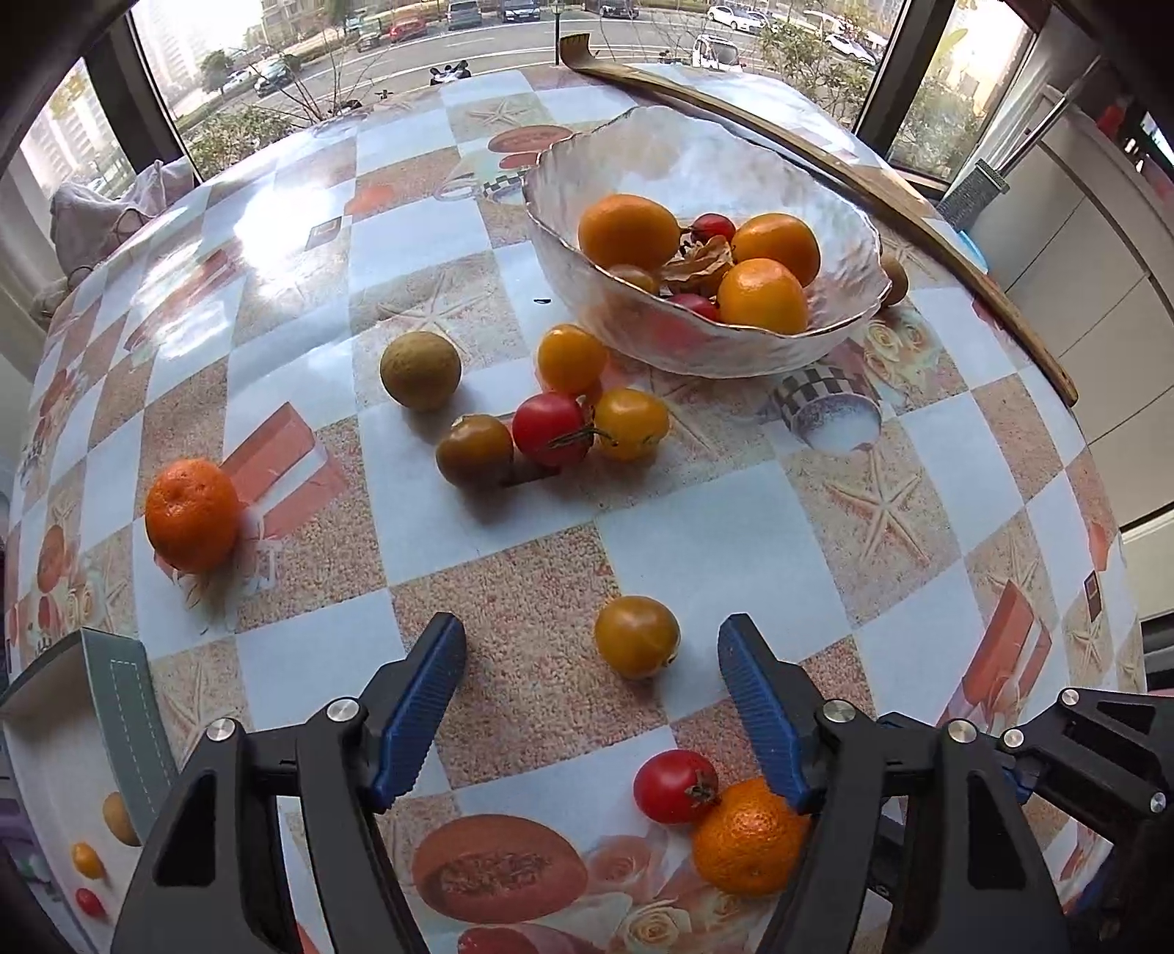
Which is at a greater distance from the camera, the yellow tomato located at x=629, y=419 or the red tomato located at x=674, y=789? yellow tomato
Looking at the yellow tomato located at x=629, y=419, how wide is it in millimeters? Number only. 22
